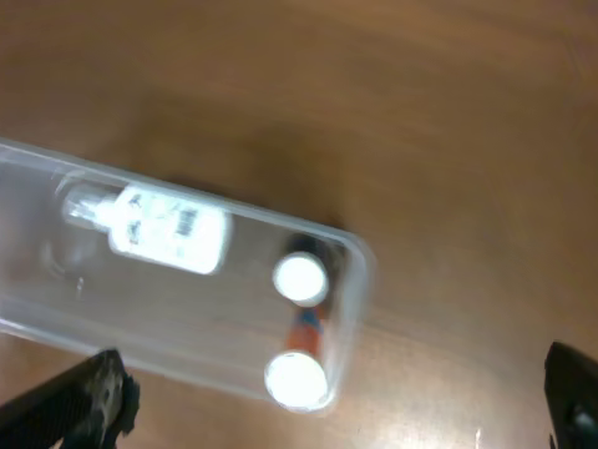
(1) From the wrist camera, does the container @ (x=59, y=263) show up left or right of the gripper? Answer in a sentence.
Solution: Relative to the gripper, the container @ (x=59, y=263) is on the left.
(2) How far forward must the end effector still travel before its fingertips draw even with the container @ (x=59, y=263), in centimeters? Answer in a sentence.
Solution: Looking down the gripper's axis, the fingertips are behind the container @ (x=59, y=263) by 27.2 cm.
